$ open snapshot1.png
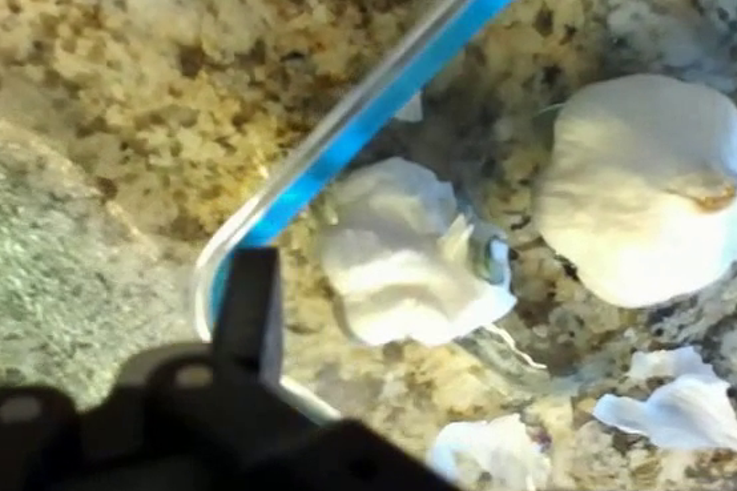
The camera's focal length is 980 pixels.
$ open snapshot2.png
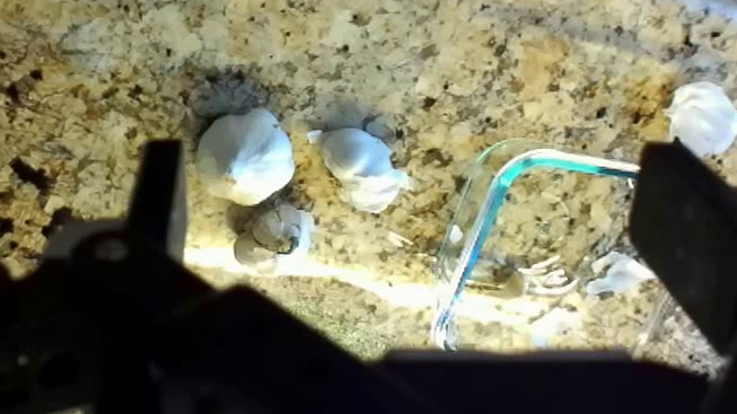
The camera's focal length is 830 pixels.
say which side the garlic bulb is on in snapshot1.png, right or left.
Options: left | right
right

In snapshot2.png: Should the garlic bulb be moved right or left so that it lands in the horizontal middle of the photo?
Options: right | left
right

